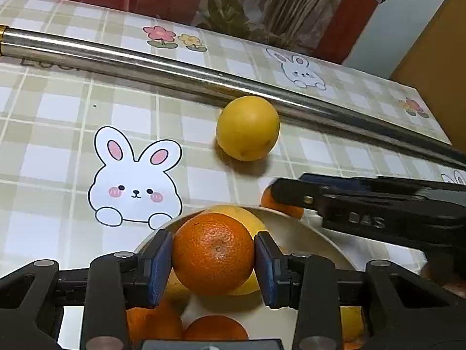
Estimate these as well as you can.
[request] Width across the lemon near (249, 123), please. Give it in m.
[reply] 0.054m.
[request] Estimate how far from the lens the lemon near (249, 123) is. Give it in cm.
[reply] 29.8cm.
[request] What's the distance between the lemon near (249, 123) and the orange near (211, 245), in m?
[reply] 0.178m.
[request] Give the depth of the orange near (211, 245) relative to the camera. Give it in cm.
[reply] 13.2cm.
